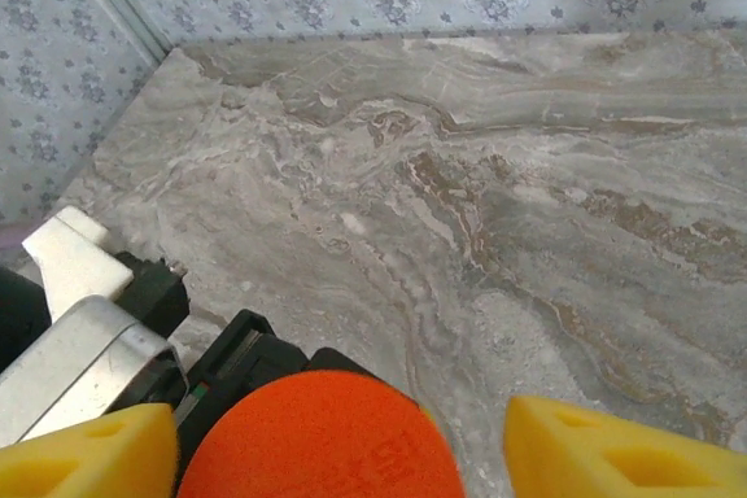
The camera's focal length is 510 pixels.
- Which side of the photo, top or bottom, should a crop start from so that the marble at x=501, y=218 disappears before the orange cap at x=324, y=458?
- Top
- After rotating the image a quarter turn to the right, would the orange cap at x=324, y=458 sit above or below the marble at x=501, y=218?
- Above
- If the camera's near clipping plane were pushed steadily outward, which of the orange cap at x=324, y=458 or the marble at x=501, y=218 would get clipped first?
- The orange cap
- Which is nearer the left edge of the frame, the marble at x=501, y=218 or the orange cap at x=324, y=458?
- The orange cap
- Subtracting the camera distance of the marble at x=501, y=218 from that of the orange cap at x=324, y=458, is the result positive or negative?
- Negative
